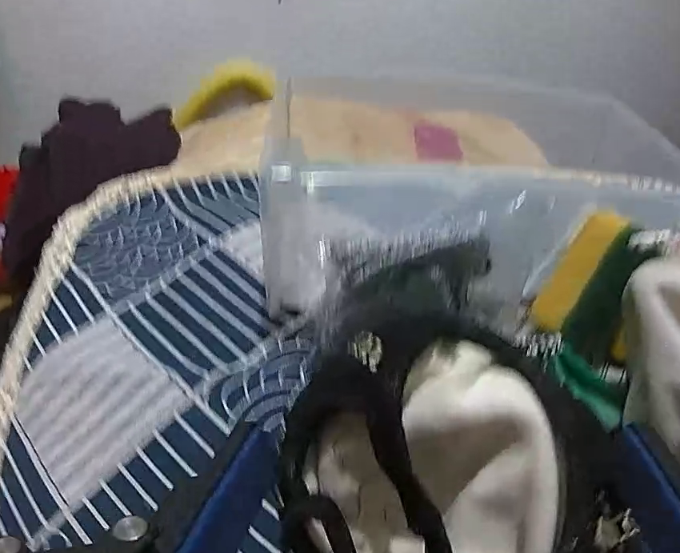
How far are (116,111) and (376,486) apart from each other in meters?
0.929

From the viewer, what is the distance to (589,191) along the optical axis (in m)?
0.200

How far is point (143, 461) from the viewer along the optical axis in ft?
0.553

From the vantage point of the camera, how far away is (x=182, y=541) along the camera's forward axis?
0.070m

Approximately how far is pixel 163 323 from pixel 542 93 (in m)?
0.293

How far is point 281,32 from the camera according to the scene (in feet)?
4.629

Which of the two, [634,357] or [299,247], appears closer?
[634,357]

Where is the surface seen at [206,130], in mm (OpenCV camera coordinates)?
(-249, -259, 841)

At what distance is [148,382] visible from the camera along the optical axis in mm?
196

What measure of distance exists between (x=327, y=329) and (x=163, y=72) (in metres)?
1.496

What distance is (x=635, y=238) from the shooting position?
0.182 meters

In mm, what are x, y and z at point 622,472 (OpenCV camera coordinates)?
(62, 45, 91)

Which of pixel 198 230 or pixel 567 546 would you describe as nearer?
pixel 567 546

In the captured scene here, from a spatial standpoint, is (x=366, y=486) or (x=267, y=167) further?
(x=267, y=167)

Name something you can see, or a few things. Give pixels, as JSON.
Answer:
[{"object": "clear plastic bin", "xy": [443, 197]}]

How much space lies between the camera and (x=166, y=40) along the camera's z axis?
1359mm

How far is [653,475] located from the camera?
0.076 m

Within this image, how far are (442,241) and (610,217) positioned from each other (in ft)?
0.283
